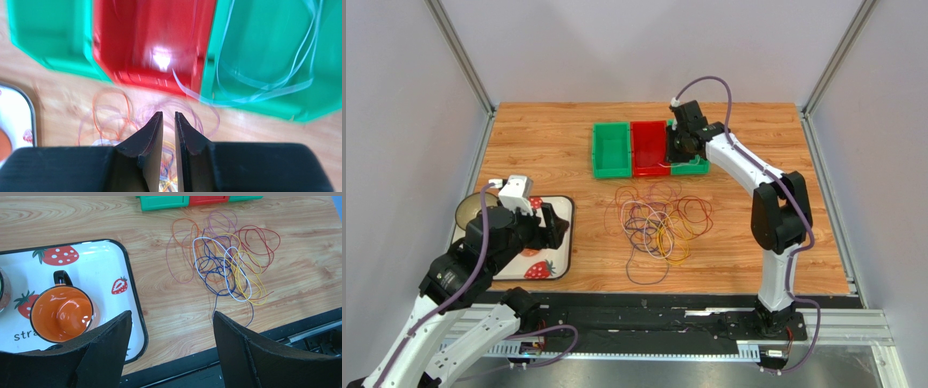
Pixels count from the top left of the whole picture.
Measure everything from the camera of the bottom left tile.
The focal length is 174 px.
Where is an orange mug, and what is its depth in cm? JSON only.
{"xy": [62, 314], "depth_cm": 32.9}
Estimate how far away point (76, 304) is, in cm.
33.6
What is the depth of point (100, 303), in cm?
35.9
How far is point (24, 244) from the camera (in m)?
0.35
